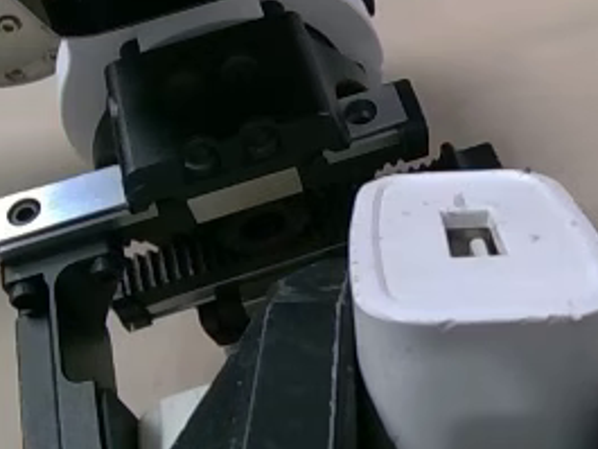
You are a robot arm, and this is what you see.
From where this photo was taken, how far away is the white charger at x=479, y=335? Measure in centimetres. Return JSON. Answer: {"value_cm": 7}
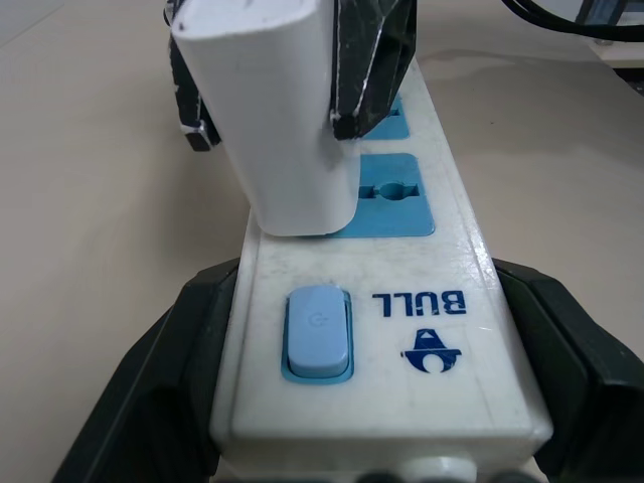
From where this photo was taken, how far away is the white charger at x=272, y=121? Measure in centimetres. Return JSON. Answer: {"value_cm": 6}
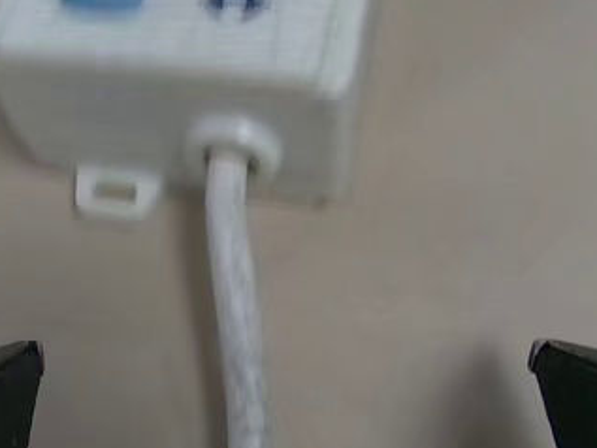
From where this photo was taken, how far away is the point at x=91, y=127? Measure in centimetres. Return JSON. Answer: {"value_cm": 13}
